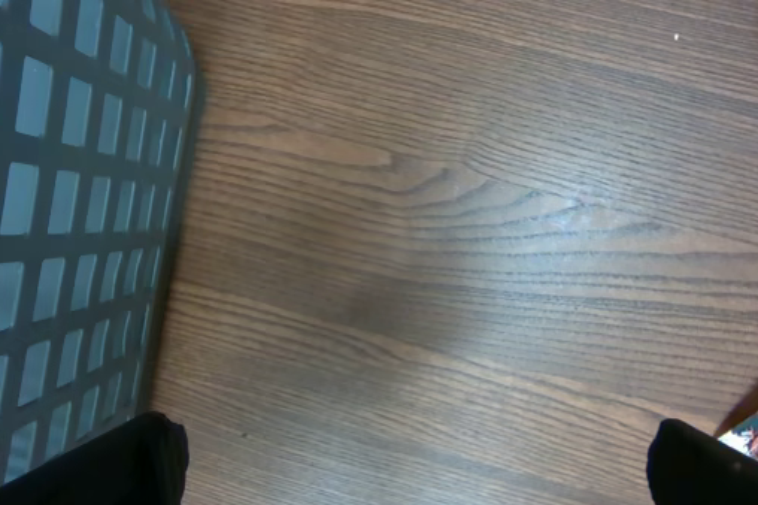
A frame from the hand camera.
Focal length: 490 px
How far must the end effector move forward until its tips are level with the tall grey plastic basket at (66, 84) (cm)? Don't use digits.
Thirteen centimetres
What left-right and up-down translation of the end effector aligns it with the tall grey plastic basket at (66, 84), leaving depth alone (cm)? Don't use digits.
Fourteen centimetres left, five centimetres up
